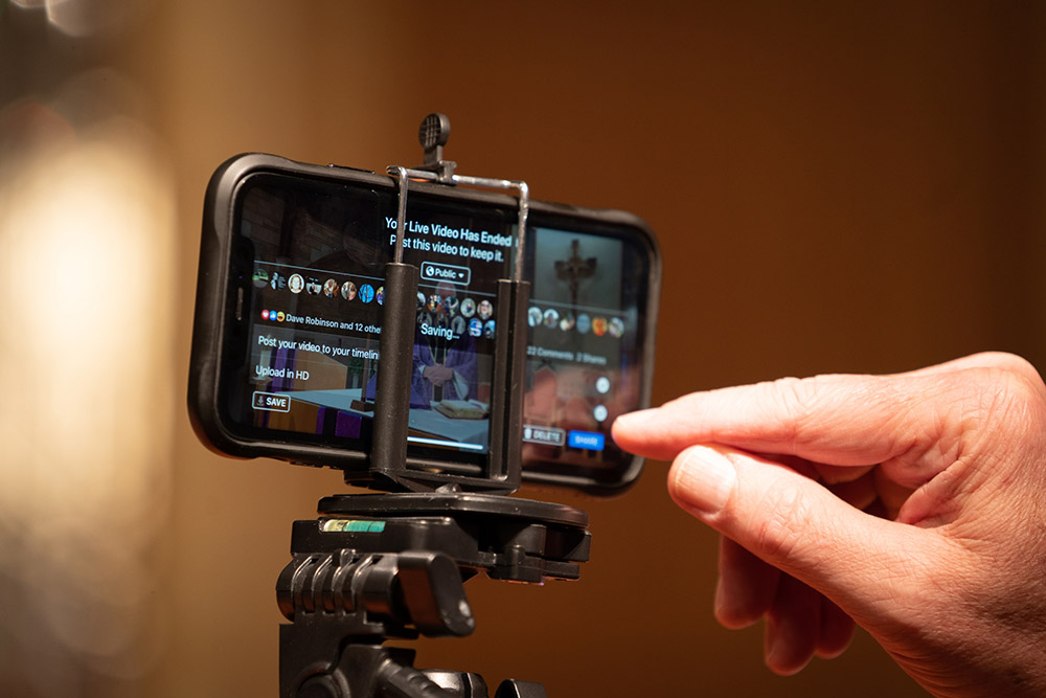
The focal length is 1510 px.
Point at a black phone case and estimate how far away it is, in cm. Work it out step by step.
Pixel: (222, 312)
Edge pixels: (197, 299), (653, 358)
Span in pixels = √((653 − 197)² + (358 − 299)²) = 460 px
Actual span ≈ 12.8 cm
Depth = focal length × actual span / span in pixels = 1510 × 12.8 / 460 = 42.0 cm
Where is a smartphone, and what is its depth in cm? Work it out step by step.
Pixel: (336, 296)
Edge pixels: (198, 296), (650, 351)
Span in pixels = √((650 − 198)² + (351 − 296)²) = 455 px
Actual span ≈ 13.4 cm
Depth = focal length × actual span / span in pixels = 1510 × 13.4 / 455 = 44.5 cm
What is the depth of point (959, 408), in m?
0.45
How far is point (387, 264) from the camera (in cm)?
43.2
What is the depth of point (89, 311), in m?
0.60
